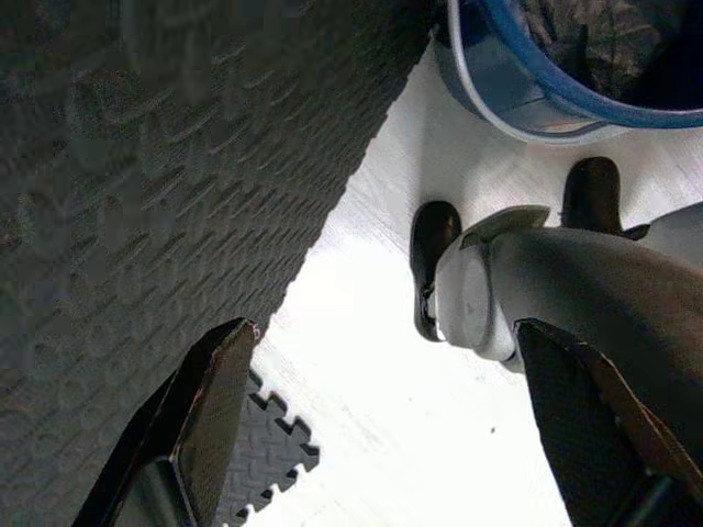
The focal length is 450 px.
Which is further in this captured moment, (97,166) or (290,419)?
(290,419)

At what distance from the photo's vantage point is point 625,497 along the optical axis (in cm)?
7.1

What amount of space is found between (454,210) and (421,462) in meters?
0.394

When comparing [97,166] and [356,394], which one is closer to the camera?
[97,166]

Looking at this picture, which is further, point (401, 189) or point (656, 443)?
point (401, 189)

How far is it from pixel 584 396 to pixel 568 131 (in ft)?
1.518

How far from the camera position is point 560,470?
0.091m

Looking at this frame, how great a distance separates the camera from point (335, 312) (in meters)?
0.657

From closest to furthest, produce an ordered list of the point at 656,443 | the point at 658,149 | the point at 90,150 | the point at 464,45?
the point at 656,443
the point at 90,150
the point at 464,45
the point at 658,149

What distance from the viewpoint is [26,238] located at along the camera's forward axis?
11.8 centimetres

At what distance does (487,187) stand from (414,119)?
0.136m

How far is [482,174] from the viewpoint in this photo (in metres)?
0.613

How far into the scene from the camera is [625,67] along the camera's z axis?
446mm

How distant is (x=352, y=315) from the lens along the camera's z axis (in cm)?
65.6

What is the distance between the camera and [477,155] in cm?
60.7

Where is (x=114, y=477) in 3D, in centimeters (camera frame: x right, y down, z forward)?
(-3.5, 3.1, 6.5)

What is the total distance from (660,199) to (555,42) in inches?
12.77

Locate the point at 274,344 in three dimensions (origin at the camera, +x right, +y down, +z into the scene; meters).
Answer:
(-0.121, 0.122, 0.669)

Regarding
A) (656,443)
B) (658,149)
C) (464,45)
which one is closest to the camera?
(656,443)

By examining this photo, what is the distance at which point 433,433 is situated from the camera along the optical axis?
0.688m

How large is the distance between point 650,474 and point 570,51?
0.478 metres

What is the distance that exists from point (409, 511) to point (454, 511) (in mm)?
72

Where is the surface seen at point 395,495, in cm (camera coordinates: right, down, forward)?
(6.4, 36.9, 70.5)
